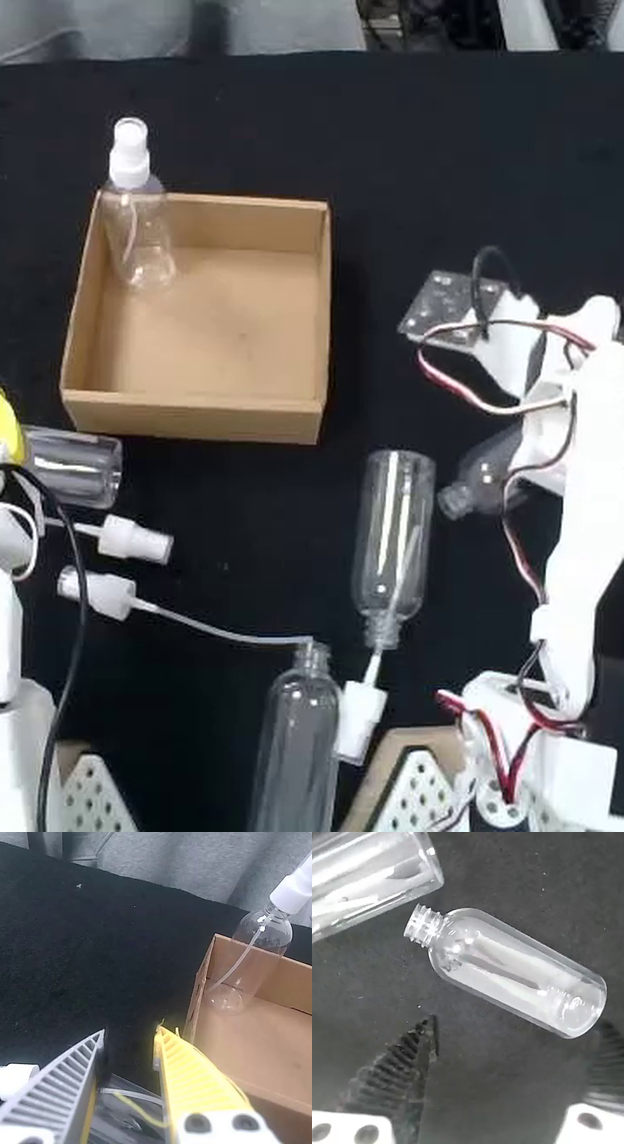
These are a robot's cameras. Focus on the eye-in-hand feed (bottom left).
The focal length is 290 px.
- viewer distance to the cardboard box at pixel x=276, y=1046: 277 mm.
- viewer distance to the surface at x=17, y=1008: 252 mm.
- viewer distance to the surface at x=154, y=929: 378 mm.
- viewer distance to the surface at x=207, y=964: 269 mm.
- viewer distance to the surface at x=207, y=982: 302 mm.
